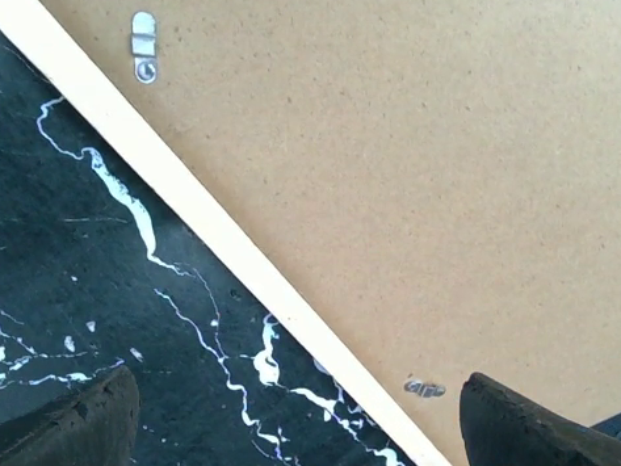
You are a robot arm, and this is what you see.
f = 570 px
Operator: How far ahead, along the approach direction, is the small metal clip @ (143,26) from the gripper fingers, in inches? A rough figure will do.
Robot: 5
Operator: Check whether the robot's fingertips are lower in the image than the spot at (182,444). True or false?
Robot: False.
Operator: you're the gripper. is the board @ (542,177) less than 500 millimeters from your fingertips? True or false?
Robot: True.
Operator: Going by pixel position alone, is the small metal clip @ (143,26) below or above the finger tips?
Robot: Above.
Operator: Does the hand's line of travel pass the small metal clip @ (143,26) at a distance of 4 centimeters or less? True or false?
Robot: False.
